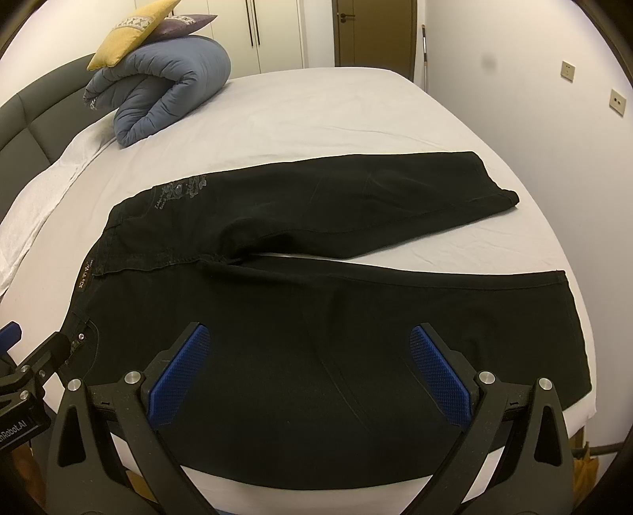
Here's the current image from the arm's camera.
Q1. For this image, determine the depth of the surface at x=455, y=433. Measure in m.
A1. 0.195 metres

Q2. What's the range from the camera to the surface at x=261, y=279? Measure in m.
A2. 0.291 metres

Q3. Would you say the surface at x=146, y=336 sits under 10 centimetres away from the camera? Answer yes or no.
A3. no

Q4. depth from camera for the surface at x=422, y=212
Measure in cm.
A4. 35.6 centimetres

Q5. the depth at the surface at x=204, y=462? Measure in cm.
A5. 17.5 centimetres

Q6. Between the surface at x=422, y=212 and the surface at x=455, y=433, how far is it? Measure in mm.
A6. 315 millimetres

